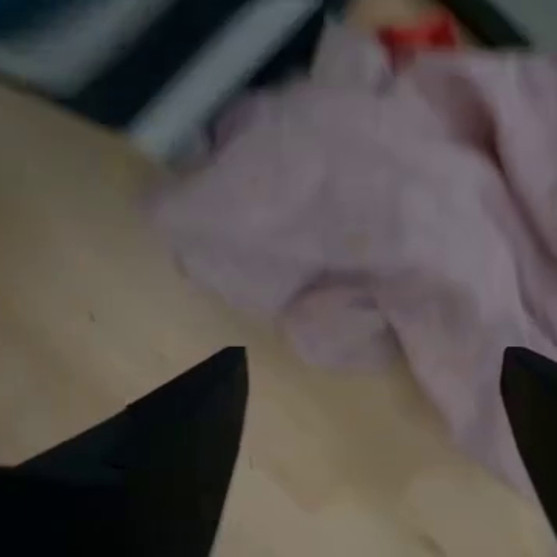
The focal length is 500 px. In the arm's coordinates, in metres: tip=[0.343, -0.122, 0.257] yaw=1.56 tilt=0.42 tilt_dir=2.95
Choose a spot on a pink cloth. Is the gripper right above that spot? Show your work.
Pink cloth: at (444, 209)
Where the gripper would land: (318, 327)
Error right in the image ≈ 0.068 m
Error up in the image ≈ 0.068 m
Image right, in the arm's axes = (cos(yaw), sin(yaw)) = (cos(1.56), sin(1.56)) = (0.011, 1.000)
Image up, in the arm's axes = (-sin(yaw), cos(yaw)) = (-1.000, 0.011)
Move = error right · image right + error up · image up = 0.068 · (0.011, 1.000) + 0.068 · (-1.000, 0.011) = (-0.067, 0.069) m
Target = tip + move = (0.343, -0.122) + (-0.067, 0.069) = (0.276, -0.053) m
Length of the move = √((-0.067)² + 0.069²) = 0.096 m
Lined up (within 0.02 m)? 0.096 ≥ 0.02, so no
